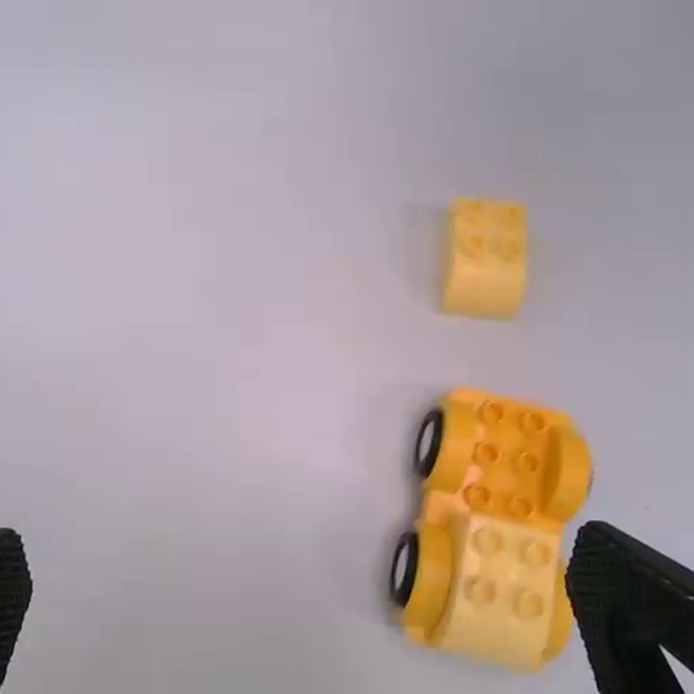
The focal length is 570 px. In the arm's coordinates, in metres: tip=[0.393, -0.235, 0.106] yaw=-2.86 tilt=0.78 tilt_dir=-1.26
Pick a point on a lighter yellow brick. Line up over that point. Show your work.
Lighter yellow brick: pixel (499, 586)
Where the gripper would land: (309, 547)
Gap right in the picture ≈ 0.063 m
Gap up in the picture ≈ -0.013 m
Picture right, in the arm's axes = (cos(yaw), sin(yaw)) = (cos(-2.86), sin(-2.86)) = (-0.961, -0.278)
Picture up, in the arm's axes = (-sin(yaw), cos(yaw)) = (0.278, -0.961)
Move = gap right × picture right + gap up × picture up = 0.063 × (-0.961, -0.278) + (-0.013) × (0.278, -0.961) = (-0.064, -0.005) m
New position = tip + move = (0.393, -0.235) + (-0.064, -0.005) = (0.329, -0.240) m
Length of the move = √((-0.064)² + (-0.005)²) = 0.064 m
Lined up already (within 0.02 m)? 0.064 ≥ 0.02, so no
